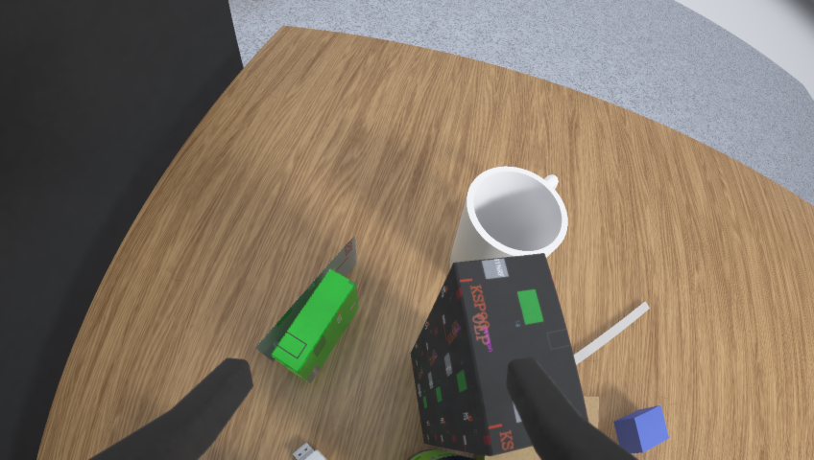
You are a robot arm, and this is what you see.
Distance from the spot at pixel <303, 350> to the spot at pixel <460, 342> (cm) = 12.6cm
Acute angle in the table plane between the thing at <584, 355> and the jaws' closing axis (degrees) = 26°
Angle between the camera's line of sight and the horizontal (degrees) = 60°
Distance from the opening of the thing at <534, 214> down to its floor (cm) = 8.8cm
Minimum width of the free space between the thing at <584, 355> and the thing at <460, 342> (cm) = 7.7cm
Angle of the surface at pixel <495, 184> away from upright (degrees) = 3°
